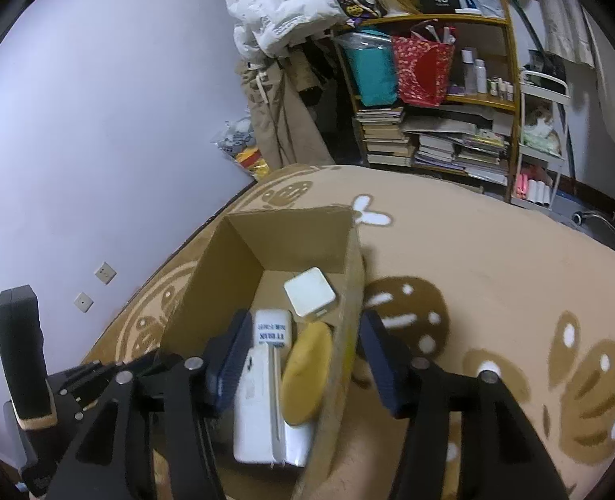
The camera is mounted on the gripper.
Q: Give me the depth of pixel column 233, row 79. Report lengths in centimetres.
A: about 101.3 cm
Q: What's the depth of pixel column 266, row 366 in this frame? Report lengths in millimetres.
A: about 185 mm
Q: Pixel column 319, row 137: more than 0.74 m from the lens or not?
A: yes
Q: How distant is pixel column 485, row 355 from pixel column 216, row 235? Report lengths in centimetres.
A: about 29.9 cm
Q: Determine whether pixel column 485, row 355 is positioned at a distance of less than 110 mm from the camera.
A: no
